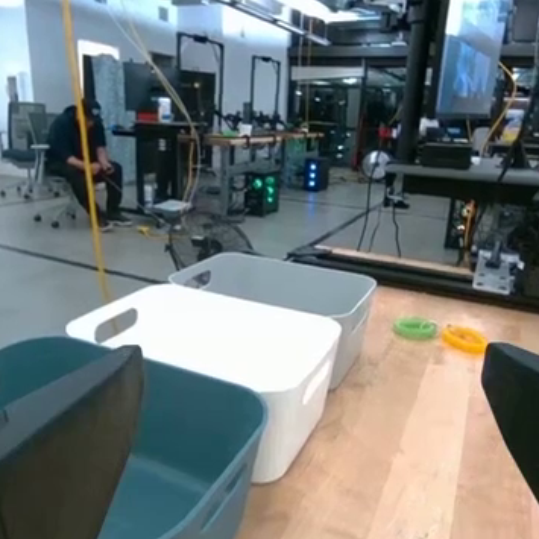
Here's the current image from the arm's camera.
If the hand keeps moving straight where it points, how far until the fingertips are level with the white bin at (257, 345)?
Options: 0.15 m | 0.07 m | 0.31 m
Answer: 0.31 m
Where's the white bin at (257, 345) relative to the claw, left or right?
Options: right | left
Answer: left
Does the end effector need a leftward or rightward shift to align with the teal bin at (184, 488)?
Options: left | right
Answer: left
In the wrist cam view, is the teal bin at (184, 488) up or down from where the gripper points, and by how much?
Options: up by 0.19 m | down by 0.19 m
Answer: down by 0.19 m
how far forward must the claw go to be level with the teal bin at (184, 488)
Options: 0.16 m | 0.09 m
Answer: 0.16 m
